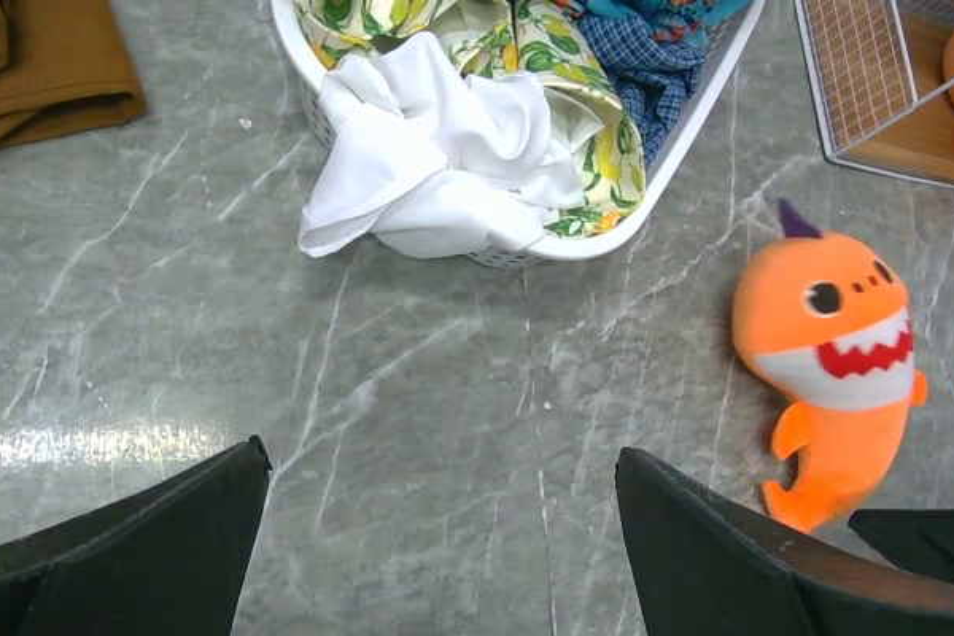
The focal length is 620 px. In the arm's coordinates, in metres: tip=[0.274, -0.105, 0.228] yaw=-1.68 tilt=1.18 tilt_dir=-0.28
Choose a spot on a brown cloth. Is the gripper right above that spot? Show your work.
Brown cloth: pixel (70, 80)
Going straight down, the gripper lands at: (308, 512)
Error right in the picture ≈ -0.142 m
Error up in the picture ≈ 0.211 m
Picture right, in the arm's axes = (cos(yaw), sin(yaw)) = (cos(-1.68), sin(-1.68)) = (-0.109, -0.994)
Picture up, in the arm's axes = (-sin(yaw), cos(yaw)) = (0.994, -0.109)
Move = error right × picture right + error up × picture up = -0.142 × (-0.109, -0.994) + 0.211 × (0.994, -0.109) = (0.225, 0.118) m
Goal = tip + move = (0.274, -0.105) + (0.225, 0.118) = (0.499, 0.013) m
Length of the move = √(0.225² + 0.118²) = 0.254 m
Lined up (within 0.02 m)? 0.254 ≥ 0.02, so no
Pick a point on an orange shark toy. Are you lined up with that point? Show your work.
Orange shark toy: pixel (822, 326)
Going straight down, the gripper lands at: (308, 512)
Error right in the picture ≈ 0.308 m
Error up in the picture ≈ 0.125 m
Picture right, in the arm's axes = (cos(yaw), sin(yaw)) = (cos(-1.68), sin(-1.68)) = (-0.109, -0.994)
Picture up, in the arm's axes = (-sin(yaw), cos(yaw)) = (0.994, -0.109)
Move = error right × picture right + error up × picture up = 0.308 × (-0.109, -0.994) + 0.125 × (0.994, -0.109) = (0.091, -0.320) m
Goal = tip + move = (0.274, -0.105) + (0.091, -0.320) = (0.365, -0.425) m
Length of the move = √(0.091² + (-0.320)²) = 0.333 m
Lined up (within 0.02 m)? 0.333 ≥ 0.02, so no
